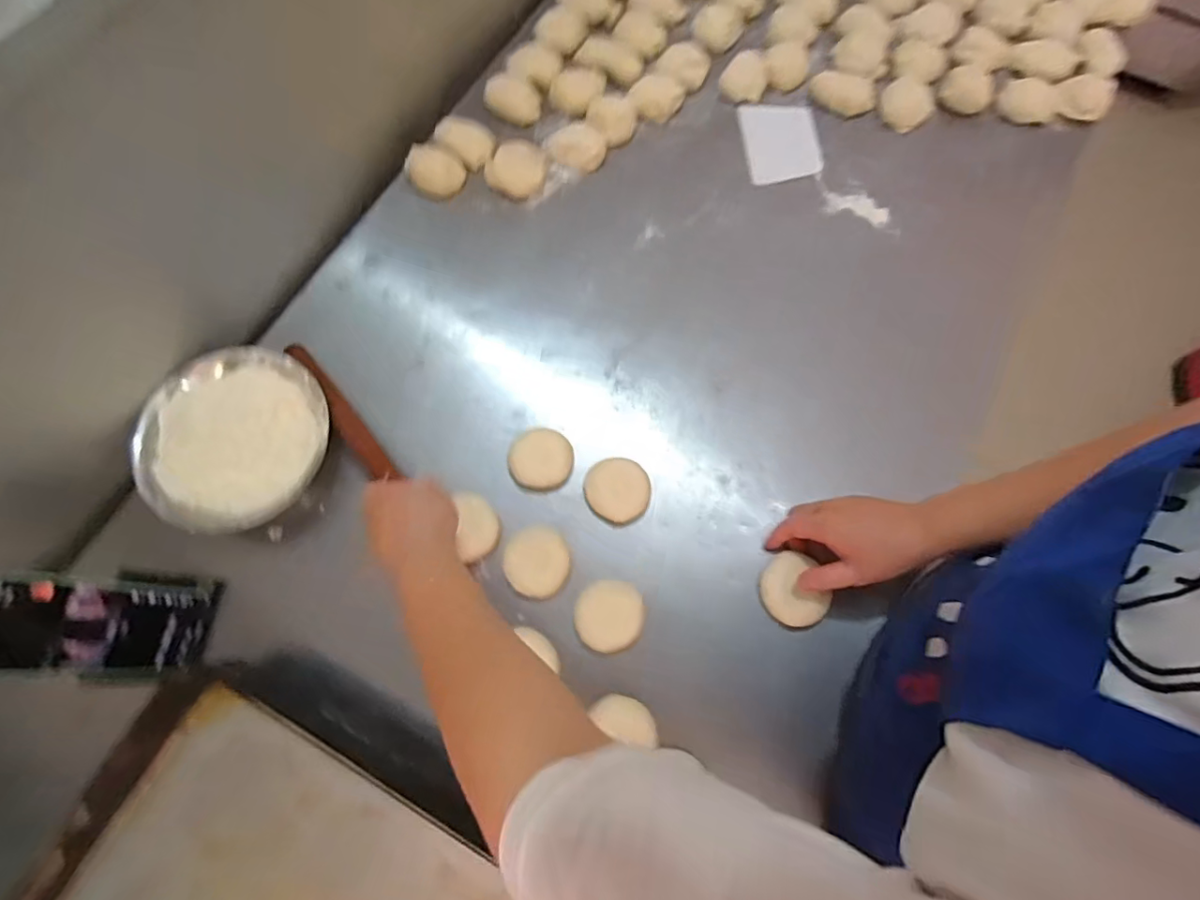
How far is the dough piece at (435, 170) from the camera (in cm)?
69.3
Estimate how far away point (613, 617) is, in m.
0.533
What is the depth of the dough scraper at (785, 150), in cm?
73.0
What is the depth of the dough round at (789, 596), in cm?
55.1
